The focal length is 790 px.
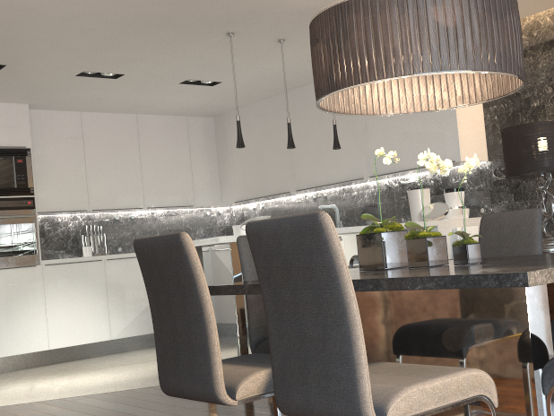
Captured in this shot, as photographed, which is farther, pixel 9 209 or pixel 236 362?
pixel 9 209

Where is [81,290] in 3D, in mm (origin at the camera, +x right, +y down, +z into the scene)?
(-1900, 814, 7963)

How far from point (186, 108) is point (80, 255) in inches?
75.8

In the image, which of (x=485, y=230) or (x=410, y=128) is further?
(x=410, y=128)

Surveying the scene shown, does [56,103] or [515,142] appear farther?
[56,103]

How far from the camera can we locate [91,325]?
7.99 m

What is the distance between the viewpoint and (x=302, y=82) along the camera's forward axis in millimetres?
7751

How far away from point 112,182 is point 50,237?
84 cm

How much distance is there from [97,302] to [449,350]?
5766 millimetres

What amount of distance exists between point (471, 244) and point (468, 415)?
61 cm

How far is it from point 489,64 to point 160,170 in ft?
21.5

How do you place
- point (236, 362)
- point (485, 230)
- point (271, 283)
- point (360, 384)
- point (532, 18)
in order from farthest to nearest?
point (532, 18) > point (485, 230) > point (236, 362) > point (271, 283) > point (360, 384)

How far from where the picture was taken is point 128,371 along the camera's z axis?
6678mm

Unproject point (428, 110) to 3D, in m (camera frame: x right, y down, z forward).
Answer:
(0.65, -0.42, 3.36)

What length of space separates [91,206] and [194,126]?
1554mm

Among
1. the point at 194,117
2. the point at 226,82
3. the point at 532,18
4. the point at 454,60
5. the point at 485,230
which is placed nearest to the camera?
the point at 454,60

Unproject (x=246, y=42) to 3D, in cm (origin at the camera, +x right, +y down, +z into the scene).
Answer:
(-22, -127, 617)

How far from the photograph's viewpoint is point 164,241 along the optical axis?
2.62 meters

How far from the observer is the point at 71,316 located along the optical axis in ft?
25.9

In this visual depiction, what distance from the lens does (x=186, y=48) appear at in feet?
20.5

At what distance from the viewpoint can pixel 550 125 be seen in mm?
5417

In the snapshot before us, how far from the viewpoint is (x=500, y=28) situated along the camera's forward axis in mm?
2675

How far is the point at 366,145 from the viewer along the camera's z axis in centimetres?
724
